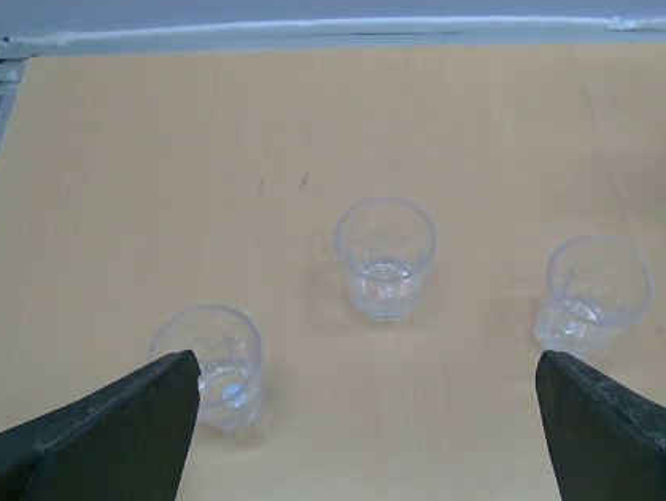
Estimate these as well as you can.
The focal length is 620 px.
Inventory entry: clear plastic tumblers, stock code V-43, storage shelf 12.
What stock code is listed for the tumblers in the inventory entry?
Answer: The tumblers' stock code is V-43.
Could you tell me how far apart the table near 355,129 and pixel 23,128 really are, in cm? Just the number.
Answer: 28.1
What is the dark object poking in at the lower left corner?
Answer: A gripper finger
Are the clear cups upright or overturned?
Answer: Upright
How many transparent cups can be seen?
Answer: Three cups
